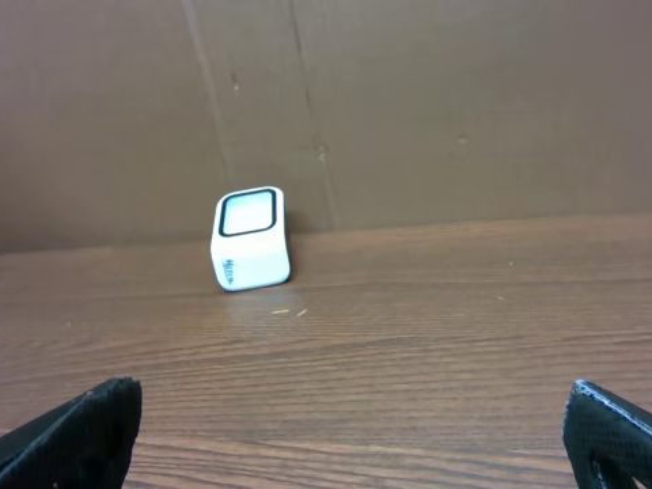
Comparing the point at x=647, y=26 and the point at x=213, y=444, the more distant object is the point at x=647, y=26.
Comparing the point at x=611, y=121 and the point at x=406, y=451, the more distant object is the point at x=611, y=121.
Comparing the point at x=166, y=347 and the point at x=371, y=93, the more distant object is the point at x=371, y=93.
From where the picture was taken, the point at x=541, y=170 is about 55.9 cm away.
